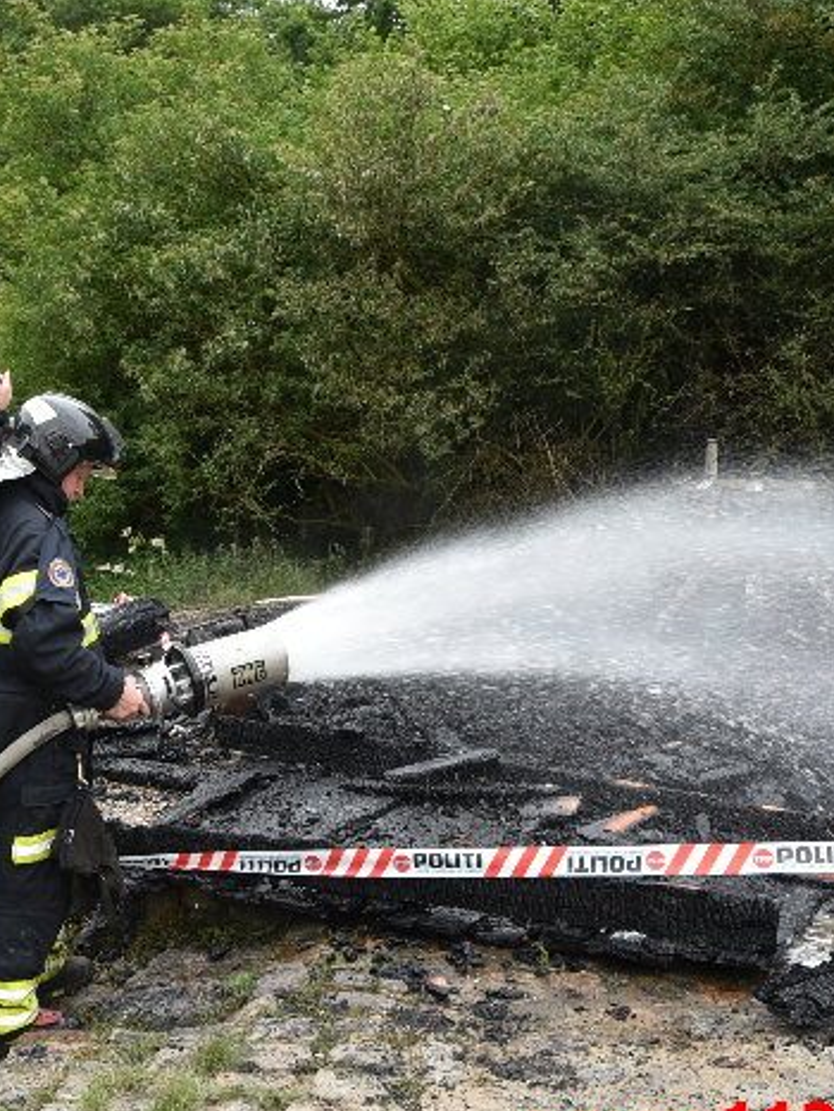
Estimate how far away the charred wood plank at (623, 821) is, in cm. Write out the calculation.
Edges: (581, 837), (659, 809)
Actual size ≈ 31.2 cm
Size in the image = √((659 − 581)² + (837 − 809)²) = 83 px
Focal length ≈ 1460 px
Depth = focal length × actual size ÷ size in the image = 1460 × 31.2 ÷ 83 = 548.8 cm
